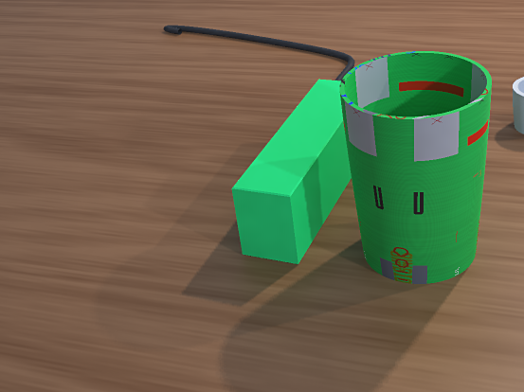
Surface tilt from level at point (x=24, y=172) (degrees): 0
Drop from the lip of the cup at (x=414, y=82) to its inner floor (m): 0.111
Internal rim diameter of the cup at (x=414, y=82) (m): 0.077
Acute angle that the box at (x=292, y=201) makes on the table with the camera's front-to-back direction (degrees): 28
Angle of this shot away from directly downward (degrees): 57
